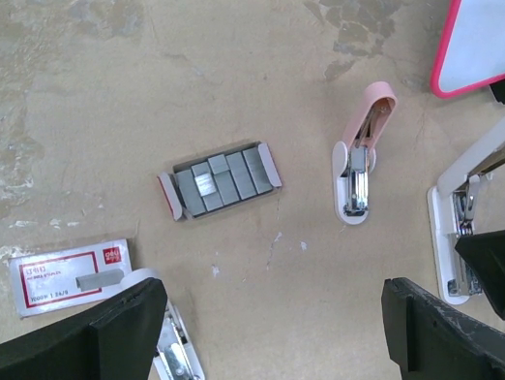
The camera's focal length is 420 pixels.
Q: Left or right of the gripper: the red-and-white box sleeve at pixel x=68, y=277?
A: left
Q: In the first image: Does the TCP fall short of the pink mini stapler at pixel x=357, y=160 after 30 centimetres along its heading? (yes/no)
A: no
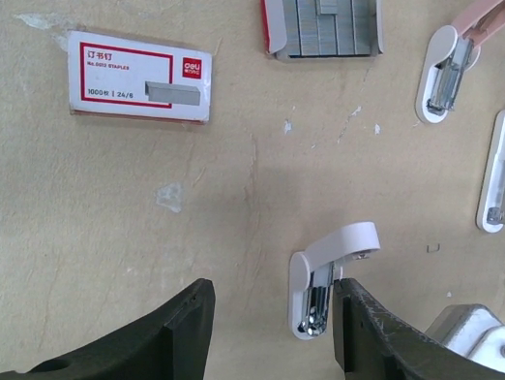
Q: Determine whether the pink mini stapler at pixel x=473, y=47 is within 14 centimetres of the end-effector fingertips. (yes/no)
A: no
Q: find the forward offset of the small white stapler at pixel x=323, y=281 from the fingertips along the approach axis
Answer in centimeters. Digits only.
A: 7.4
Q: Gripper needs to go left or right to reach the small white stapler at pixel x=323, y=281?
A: right
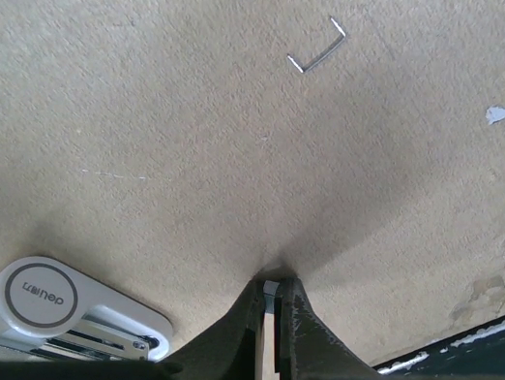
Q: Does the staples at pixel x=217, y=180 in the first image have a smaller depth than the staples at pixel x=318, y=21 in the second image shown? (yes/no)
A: no
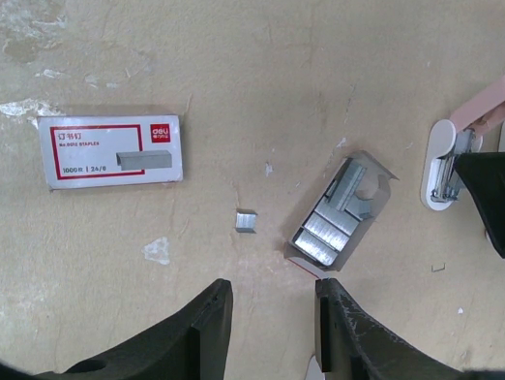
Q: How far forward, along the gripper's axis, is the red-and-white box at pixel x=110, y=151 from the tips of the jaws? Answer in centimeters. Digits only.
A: 9.1
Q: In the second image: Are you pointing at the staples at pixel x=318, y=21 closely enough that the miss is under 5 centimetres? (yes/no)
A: yes
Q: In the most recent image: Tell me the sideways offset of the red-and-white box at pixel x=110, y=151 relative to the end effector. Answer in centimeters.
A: 9.2 to the left
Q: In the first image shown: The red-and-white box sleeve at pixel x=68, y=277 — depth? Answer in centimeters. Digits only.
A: 26.0
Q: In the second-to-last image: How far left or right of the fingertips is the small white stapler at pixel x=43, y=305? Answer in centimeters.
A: 6.9 to the left
